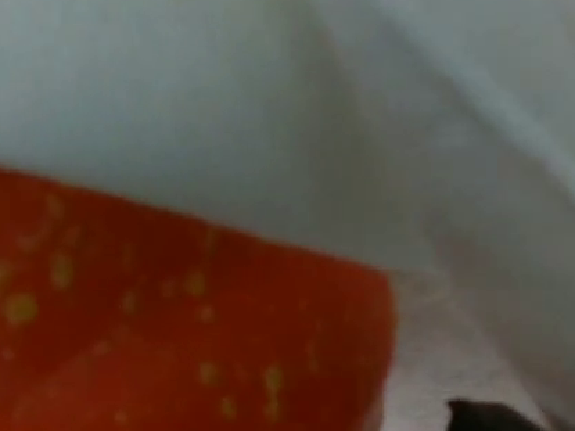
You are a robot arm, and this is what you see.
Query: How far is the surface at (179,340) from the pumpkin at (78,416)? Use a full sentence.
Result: The 3D distance between the surface at (179,340) and the pumpkin at (78,416) comes to 0.010 meters.
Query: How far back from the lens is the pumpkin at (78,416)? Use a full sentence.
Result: In this image, the depth of the pumpkin at (78,416) is roughly 0.098 meters.
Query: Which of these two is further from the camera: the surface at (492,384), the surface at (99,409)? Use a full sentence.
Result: When the surface at (492,384) and the surface at (99,409) are compared by camera distance, the farther is the surface at (492,384).
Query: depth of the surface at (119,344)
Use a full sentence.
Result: The surface at (119,344) appears at a camera distance of 0.099 meters.
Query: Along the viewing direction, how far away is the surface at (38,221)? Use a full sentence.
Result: Measured from the camera, the surface at (38,221) is 0.096 meters away.
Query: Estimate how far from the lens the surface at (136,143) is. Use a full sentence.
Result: In this image, the depth of the surface at (136,143) is roughly 0.093 meters.
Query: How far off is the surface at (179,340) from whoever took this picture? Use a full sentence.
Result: The surface at (179,340) is at a depth of 0.100 meters.
